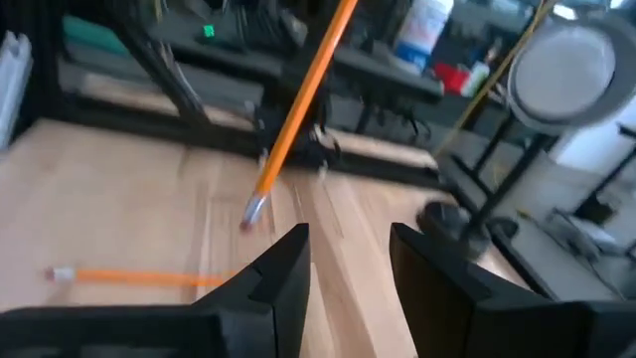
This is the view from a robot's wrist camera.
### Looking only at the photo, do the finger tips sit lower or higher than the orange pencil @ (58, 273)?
Higher

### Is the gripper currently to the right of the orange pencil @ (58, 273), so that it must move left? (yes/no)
Yes

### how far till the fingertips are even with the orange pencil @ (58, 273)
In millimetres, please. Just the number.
131

